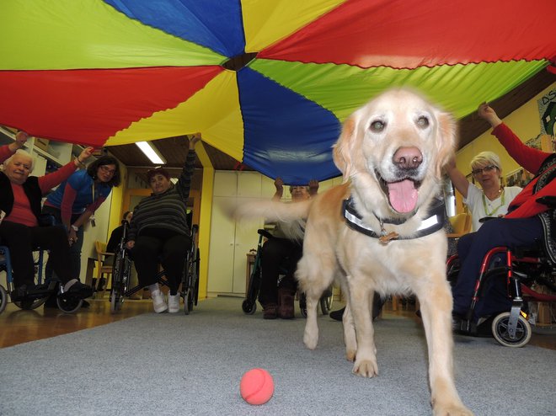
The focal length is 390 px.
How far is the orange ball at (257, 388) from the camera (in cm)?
116.1
